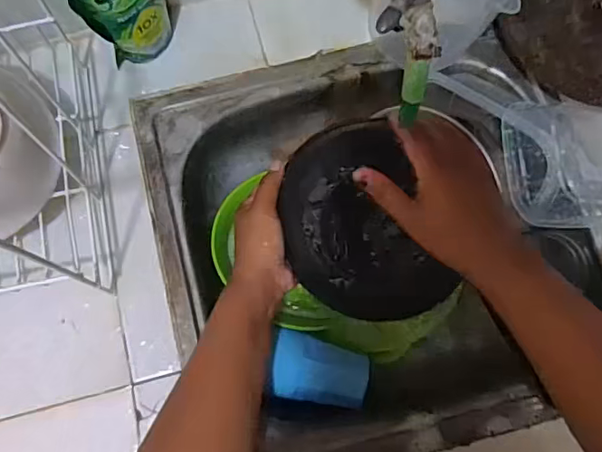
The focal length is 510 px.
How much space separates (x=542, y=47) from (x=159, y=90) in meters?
0.373

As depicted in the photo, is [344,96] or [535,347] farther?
[344,96]

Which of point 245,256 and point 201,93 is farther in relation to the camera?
point 201,93

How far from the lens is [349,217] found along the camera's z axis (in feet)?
1.431

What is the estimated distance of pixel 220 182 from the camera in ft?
1.975

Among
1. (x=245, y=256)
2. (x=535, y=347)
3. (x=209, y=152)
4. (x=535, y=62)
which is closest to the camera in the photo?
(x=535, y=347)

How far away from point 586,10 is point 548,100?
0.433 ft

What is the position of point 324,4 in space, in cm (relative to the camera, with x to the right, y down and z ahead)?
(2.4, -24.7, 55.0)

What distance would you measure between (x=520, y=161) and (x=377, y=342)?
217 millimetres

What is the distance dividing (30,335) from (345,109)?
0.421m

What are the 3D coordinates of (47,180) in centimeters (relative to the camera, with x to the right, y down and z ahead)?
(-22.2, -4.0, 42.5)

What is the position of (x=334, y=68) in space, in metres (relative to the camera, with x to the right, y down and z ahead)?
(0.034, -0.172, 0.543)

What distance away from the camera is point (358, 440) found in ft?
1.553

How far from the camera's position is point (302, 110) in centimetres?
61.1

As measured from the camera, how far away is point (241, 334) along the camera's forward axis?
0.420 metres

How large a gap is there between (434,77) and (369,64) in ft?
0.226

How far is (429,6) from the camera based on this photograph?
0.327m

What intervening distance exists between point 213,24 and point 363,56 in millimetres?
168

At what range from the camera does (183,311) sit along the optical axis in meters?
0.478

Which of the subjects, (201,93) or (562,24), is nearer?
(562,24)

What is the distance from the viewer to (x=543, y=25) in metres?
0.464

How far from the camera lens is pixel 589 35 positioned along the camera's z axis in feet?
1.412

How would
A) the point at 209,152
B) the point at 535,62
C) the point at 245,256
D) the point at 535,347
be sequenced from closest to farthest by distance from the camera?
1. the point at 535,347
2. the point at 245,256
3. the point at 535,62
4. the point at 209,152
